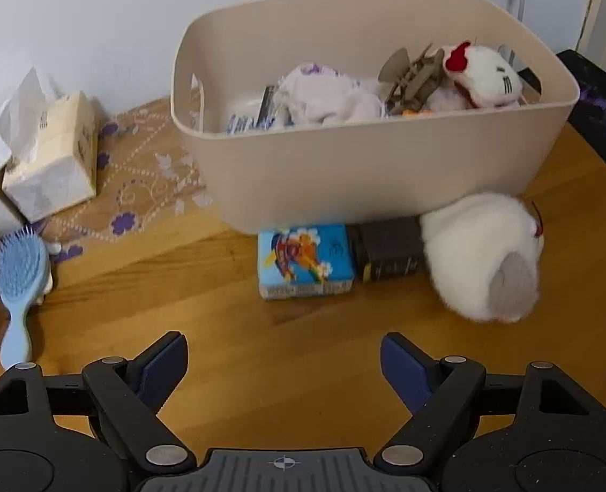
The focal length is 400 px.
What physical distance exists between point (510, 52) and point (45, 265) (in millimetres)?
467

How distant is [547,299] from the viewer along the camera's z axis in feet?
0.881

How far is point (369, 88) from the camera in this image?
401 millimetres

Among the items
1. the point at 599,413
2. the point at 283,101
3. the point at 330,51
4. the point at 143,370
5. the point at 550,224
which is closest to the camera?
the point at 599,413

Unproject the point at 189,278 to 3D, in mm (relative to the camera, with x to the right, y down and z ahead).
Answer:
(-88, 25, 302)

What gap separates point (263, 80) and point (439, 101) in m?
0.177

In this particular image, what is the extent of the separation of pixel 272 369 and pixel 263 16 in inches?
12.09

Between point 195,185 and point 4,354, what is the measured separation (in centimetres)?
22.8

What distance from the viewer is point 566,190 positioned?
325mm

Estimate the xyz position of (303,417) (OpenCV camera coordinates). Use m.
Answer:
(0.001, 0.109, 0.240)

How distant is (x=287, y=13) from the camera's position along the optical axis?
33.3 centimetres

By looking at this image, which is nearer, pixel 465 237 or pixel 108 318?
pixel 465 237

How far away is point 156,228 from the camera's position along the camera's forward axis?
33.1 cm

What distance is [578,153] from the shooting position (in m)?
0.351

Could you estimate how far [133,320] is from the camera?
284mm

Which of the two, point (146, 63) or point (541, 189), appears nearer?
point (541, 189)

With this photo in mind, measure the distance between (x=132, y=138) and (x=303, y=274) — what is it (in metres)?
0.268

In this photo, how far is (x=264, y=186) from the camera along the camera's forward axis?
0.820ft

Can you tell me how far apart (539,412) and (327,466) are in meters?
0.047

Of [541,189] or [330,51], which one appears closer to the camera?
[541,189]

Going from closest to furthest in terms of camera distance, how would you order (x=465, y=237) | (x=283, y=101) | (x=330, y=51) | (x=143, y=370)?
(x=143, y=370) < (x=465, y=237) < (x=283, y=101) < (x=330, y=51)

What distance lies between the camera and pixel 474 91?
0.284 meters

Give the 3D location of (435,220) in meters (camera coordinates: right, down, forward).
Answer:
(0.094, -0.018, 0.272)
